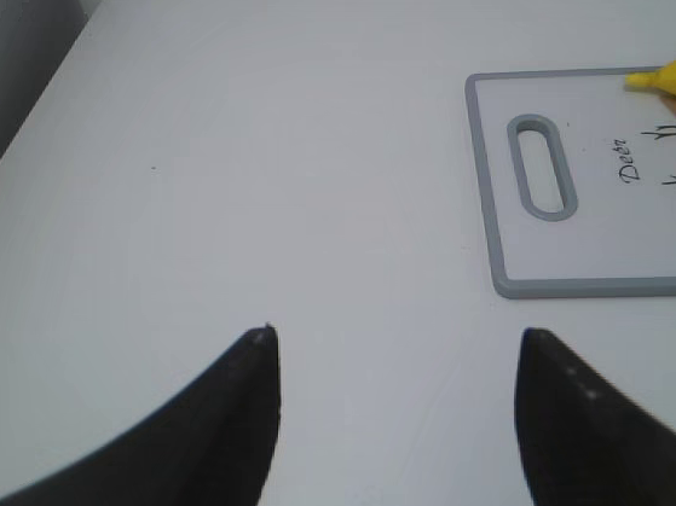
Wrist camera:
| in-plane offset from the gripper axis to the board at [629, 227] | right by 165 millimeters and down by 80 millimeters |
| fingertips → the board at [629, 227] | 341 millimeters |
